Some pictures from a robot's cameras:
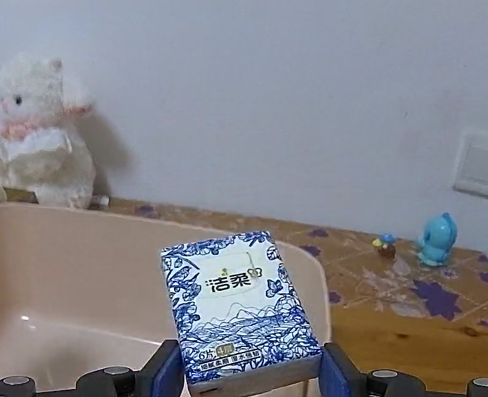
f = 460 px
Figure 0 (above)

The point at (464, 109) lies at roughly 575 mm from the camera.
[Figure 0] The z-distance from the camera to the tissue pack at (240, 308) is 144 mm.
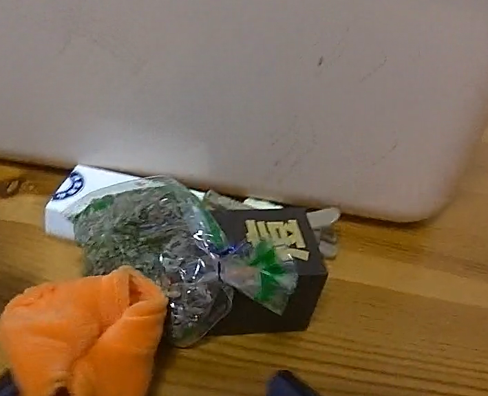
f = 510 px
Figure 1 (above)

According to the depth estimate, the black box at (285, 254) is 171 mm from the camera.
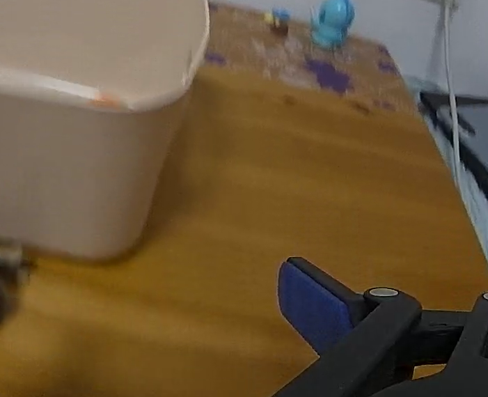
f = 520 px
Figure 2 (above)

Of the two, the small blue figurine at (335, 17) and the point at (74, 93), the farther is the small blue figurine at (335, 17).
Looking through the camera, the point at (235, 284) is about 318 mm away.
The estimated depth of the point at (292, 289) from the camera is 140 mm.
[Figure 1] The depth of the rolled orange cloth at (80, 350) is 130 mm.
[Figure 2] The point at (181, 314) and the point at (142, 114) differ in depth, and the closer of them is the point at (142, 114).
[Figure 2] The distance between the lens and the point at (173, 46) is 384 mm.
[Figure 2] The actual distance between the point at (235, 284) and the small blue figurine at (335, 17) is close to 421 mm.
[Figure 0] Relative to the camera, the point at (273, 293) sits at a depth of 148 mm.
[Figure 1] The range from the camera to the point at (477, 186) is 280 mm.
